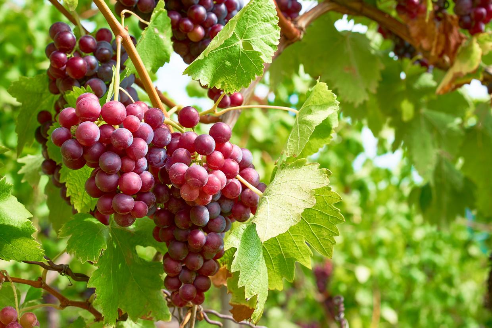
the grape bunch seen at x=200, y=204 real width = 0.080 m.
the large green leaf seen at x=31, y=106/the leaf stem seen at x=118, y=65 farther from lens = The large green leaf.
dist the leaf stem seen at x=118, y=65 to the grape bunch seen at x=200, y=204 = 0.127 m.
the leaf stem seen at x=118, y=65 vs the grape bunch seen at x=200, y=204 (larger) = The grape bunch.
